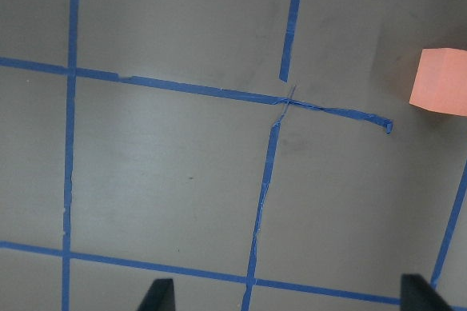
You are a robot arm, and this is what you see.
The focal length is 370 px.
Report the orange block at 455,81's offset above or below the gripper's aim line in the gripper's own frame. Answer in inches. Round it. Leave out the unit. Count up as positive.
4

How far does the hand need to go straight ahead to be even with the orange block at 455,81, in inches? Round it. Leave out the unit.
9

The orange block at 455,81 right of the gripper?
Yes

